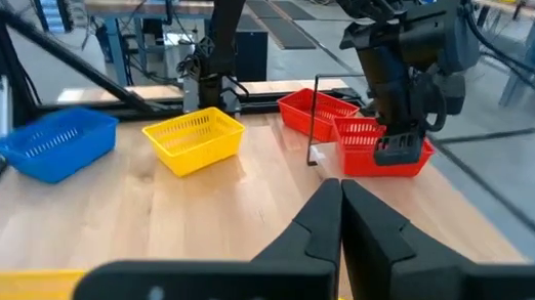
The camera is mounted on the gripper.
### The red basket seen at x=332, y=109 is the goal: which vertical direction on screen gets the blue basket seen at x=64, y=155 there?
Up

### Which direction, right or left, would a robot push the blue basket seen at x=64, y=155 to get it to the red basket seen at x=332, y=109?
Right

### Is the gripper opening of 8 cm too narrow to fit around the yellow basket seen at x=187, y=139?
Yes

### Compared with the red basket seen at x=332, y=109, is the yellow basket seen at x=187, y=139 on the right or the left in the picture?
Left

